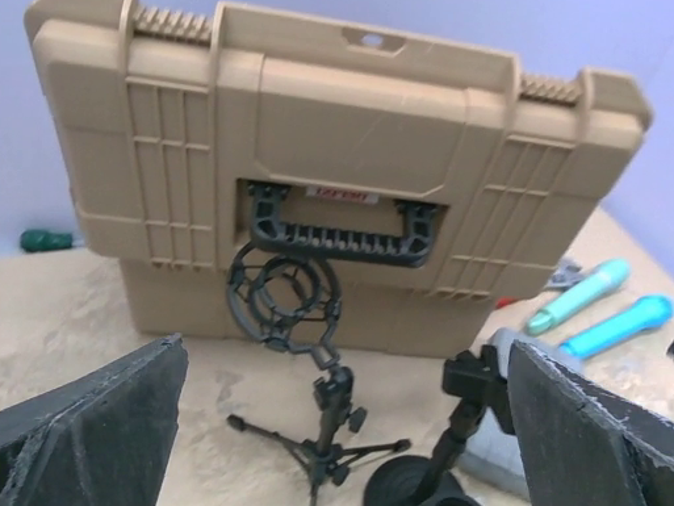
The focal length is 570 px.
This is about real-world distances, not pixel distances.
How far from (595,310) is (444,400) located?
31.7 centimetres

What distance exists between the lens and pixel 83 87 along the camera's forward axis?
36.8cm

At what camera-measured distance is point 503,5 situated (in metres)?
0.747

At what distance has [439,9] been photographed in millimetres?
721

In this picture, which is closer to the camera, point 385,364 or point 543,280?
point 543,280

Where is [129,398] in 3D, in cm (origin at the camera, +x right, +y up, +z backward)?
(-4.1, -2.9, -11.4)

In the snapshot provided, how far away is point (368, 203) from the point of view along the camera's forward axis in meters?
0.454

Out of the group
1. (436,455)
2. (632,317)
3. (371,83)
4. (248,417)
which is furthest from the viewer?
(632,317)

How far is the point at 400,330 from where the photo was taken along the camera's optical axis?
66.6cm

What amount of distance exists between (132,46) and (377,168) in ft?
0.594

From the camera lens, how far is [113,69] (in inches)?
14.14

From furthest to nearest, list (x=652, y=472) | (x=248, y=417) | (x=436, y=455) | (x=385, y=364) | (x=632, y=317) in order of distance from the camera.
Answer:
1. (x=632, y=317)
2. (x=385, y=364)
3. (x=248, y=417)
4. (x=436, y=455)
5. (x=652, y=472)

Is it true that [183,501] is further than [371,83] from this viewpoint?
Yes

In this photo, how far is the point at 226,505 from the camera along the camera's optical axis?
547 mm

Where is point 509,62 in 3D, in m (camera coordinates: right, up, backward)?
(0.121, 0.133, -0.387)

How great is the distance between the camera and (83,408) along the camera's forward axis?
3.82 inches

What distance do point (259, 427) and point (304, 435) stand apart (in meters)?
0.049

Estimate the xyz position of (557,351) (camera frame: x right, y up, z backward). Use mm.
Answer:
(281, -125, -695)

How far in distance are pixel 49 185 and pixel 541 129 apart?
0.610 meters

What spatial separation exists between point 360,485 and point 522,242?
30.1 centimetres

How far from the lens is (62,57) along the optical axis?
35.7 cm

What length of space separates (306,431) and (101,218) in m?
0.313

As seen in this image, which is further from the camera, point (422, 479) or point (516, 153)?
point (422, 479)
